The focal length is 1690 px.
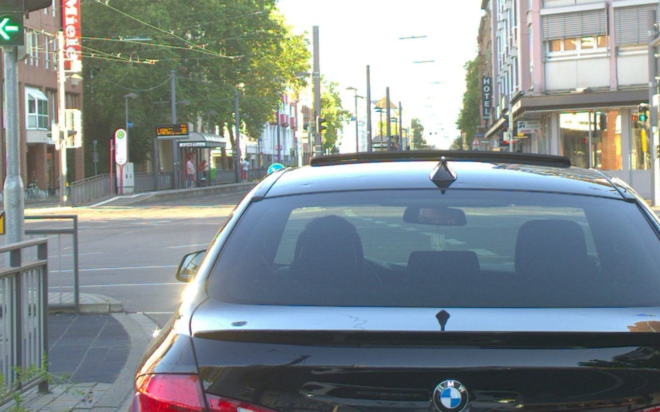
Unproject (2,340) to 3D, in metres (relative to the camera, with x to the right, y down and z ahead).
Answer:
(-1.74, 0.71, 9.03)

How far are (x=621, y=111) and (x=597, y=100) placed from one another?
901 centimetres

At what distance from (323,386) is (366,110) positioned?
72.6 meters

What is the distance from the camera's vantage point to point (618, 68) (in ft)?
192

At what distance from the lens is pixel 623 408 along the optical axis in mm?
3882

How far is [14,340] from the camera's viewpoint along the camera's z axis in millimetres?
9349

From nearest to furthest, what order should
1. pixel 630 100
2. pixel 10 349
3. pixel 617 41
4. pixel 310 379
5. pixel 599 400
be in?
pixel 599 400 < pixel 310 379 < pixel 10 349 < pixel 630 100 < pixel 617 41

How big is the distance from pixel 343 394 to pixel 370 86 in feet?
238

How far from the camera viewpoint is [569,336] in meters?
3.92

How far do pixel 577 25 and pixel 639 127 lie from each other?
4.29m

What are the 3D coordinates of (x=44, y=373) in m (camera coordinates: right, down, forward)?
(-1.70, 0.99, 10.12)

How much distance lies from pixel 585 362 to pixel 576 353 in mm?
42

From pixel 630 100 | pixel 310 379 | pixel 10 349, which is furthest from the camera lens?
pixel 630 100

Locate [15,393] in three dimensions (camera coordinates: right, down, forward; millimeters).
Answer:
(-1665, 986, 9003)

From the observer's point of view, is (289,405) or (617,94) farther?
(617,94)

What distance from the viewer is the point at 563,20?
60208 millimetres

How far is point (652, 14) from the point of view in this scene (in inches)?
2256

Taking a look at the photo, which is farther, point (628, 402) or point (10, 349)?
point (10, 349)

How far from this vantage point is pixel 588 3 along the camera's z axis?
59.3 meters

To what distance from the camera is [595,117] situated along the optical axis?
2785 inches

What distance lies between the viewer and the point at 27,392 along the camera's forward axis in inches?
350

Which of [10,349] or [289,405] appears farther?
[10,349]

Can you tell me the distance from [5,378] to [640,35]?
167 ft
